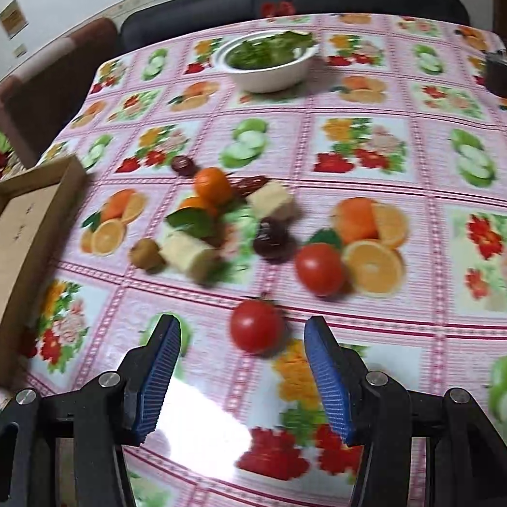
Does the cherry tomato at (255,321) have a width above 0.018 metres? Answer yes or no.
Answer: Yes.
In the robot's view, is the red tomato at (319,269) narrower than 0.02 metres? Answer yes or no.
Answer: No.
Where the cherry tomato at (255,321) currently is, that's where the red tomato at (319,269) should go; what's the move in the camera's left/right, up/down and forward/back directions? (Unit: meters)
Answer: 0.041 metres to the left / 0.030 metres down / 0.011 metres back.
